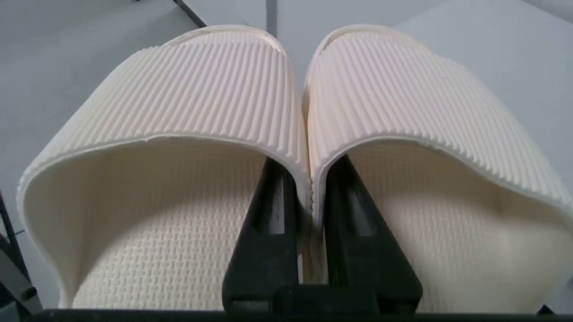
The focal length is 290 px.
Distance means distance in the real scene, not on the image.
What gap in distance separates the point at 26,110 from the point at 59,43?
19.11 inches

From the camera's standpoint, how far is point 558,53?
1.264 feet

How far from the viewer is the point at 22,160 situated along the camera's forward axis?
130.9 centimetres

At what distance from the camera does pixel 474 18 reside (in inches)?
16.74

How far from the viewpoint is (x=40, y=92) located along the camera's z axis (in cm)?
151.5

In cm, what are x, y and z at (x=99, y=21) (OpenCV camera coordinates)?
(-111.6, -84.3, 177.5)

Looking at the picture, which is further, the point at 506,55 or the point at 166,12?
the point at 166,12

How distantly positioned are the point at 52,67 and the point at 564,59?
2.075 metres

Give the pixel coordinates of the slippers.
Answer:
(179, 106)

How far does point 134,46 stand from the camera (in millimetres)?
1650

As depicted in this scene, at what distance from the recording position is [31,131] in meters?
1.402

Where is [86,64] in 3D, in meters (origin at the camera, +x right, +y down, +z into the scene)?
(-1.079, -0.519, 1.598)

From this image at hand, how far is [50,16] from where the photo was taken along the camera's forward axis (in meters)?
1.800

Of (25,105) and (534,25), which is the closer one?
(534,25)

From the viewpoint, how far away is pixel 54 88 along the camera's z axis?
1.529 metres

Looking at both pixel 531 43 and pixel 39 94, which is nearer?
pixel 531 43

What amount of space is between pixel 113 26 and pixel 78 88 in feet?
1.588

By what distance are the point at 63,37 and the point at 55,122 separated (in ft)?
2.149
